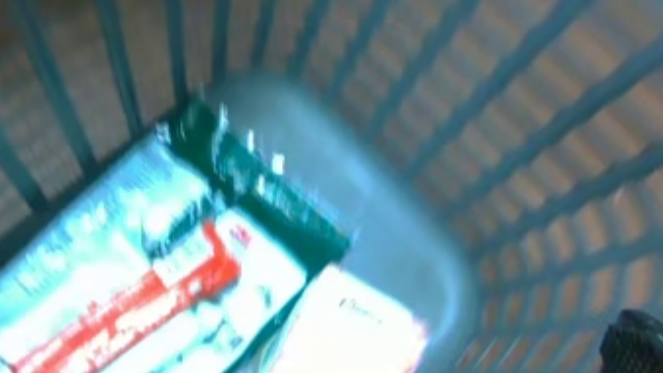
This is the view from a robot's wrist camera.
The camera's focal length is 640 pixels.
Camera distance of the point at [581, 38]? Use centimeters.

The camera is 25.5 cm from the point at [581, 38].

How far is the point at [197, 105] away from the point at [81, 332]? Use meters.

0.158 m

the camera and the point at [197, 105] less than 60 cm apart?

yes

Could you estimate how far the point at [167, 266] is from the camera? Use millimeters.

Depth: 342 mm.

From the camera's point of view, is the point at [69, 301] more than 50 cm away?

no

